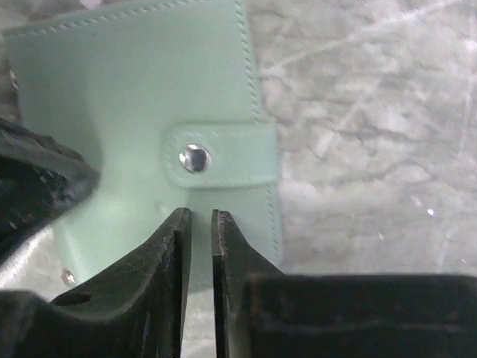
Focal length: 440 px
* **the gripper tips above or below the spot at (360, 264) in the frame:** above
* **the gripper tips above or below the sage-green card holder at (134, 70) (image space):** below
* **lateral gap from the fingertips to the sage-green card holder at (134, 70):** left by 2.3 cm
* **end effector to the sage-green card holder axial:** 4.1 cm
